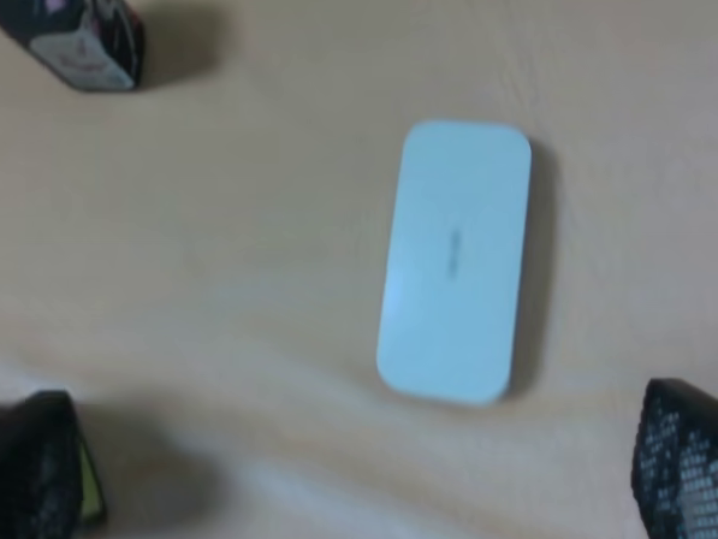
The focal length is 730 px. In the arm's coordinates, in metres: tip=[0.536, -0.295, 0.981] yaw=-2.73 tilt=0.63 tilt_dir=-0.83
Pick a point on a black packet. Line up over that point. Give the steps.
Black packet: at (65, 23)
Going straight down, the gripper lands at: (438, 406)
Error right in the picture ≈ -0.165 m
Error up in the picture ≈ 0.178 m
Picture right, in the arm's axes = (cos(yaw), sin(yaw)) = (cos(-2.73), sin(-2.73)) = (-0.916, -0.400)
Picture up, in the arm's axes = (-sin(yaw), cos(yaw)) = (0.400, -0.916)
Move = error right · picture right + error up · picture up = -0.165 · (-0.916, -0.400) + 0.178 · (0.400, -0.916) = (0.222, -0.097) m
Goal = tip + move = (0.536, -0.295) + (0.222, -0.097) = (0.758, -0.392) m
Distance to move = √(0.222² + (-0.097)²) = 0.242 m
Lined up already (within 0.02 m)? 0.242 ≥ 0.02, so no
